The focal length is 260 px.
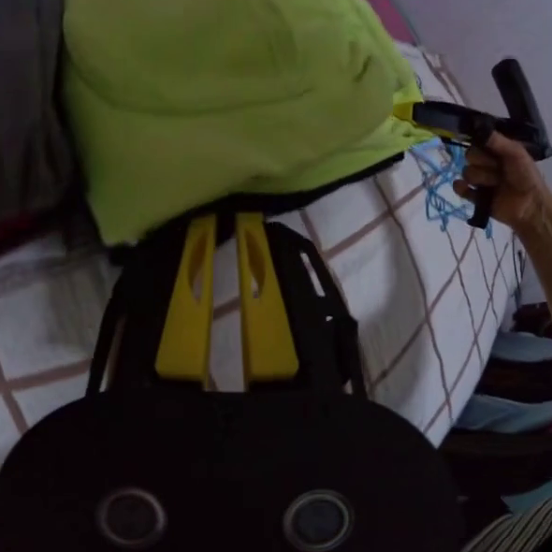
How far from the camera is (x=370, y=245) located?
0.392 m

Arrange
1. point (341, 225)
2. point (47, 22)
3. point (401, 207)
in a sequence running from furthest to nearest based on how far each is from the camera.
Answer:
point (401, 207) → point (341, 225) → point (47, 22)

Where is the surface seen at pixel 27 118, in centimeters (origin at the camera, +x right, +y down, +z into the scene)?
(-8.3, -5.0, 5.0)

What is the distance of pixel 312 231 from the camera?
33.9 centimetres

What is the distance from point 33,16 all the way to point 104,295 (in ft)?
0.736

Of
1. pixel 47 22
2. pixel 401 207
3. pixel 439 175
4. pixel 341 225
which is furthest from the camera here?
pixel 439 175

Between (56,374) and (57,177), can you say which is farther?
(56,374)

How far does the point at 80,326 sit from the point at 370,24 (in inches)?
15.43

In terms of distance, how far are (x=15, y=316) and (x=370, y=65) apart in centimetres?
37.1

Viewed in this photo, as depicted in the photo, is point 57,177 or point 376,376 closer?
point 57,177

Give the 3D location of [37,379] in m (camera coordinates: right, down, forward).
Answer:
(-0.207, 0.112, 0.169)

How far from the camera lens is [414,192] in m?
0.485

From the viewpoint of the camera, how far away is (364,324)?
0.366 meters

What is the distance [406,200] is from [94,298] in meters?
0.516

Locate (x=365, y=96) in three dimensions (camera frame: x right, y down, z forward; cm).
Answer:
(6.9, -11.8, 15.1)

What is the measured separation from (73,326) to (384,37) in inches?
15.94

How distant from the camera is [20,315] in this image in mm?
165

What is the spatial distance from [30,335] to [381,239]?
0.468 meters

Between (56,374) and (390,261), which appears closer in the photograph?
(56,374)

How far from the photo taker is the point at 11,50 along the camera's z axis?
41mm

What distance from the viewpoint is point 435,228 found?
20.10 inches

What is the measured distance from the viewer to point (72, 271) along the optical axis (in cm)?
19.3

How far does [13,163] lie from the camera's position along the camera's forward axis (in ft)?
0.163
